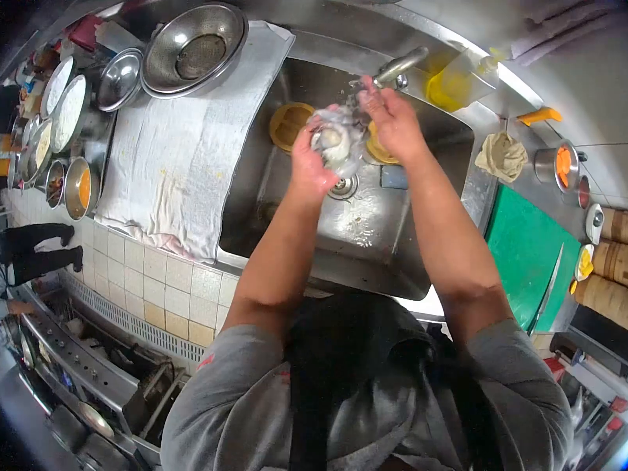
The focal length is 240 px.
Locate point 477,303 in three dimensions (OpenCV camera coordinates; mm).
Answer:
(207, 87, 248)

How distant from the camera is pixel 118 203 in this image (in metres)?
0.453

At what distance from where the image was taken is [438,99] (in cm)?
41.7

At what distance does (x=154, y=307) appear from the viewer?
55.27 inches

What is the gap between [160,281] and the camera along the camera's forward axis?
1368mm

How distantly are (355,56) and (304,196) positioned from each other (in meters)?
0.356

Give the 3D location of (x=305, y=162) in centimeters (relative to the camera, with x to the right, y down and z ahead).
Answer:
(-1.4, -11.7, 37.7)

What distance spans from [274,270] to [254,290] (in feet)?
0.132

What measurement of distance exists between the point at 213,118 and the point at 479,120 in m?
0.630

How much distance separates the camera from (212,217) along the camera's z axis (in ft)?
1.607

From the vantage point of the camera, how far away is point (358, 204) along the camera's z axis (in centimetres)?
79.0

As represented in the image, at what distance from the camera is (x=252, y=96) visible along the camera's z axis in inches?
17.11

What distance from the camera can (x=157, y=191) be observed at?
47.3cm

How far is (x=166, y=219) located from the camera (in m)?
0.484

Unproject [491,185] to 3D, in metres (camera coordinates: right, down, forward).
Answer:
(0.441, -0.129, 0.478)
